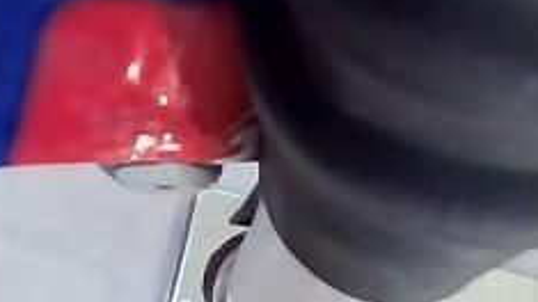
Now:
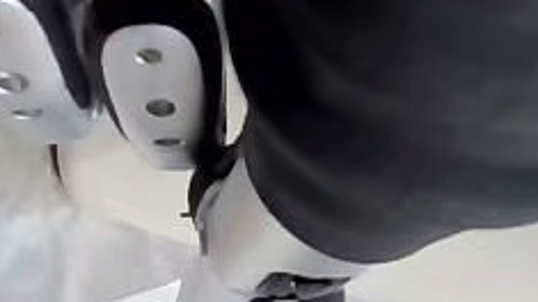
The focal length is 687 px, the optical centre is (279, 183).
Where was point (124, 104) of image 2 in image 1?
moved
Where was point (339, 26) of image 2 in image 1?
on the gripper
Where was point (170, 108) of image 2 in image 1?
moved
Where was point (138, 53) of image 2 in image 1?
moved
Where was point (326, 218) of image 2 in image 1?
on the gripper
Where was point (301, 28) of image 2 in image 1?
on the gripper
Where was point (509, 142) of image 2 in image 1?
on the gripper
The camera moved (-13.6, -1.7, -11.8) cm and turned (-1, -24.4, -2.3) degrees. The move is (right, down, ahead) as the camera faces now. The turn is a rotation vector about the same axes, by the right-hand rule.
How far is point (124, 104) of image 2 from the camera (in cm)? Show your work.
In image 1: it moved, so can't triangulate
Estimated depth: about 10.5 cm
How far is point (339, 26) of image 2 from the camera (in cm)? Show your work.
In image 1: it moves with the camera, so can't triangulate
Estimated depth: about 5.7 cm
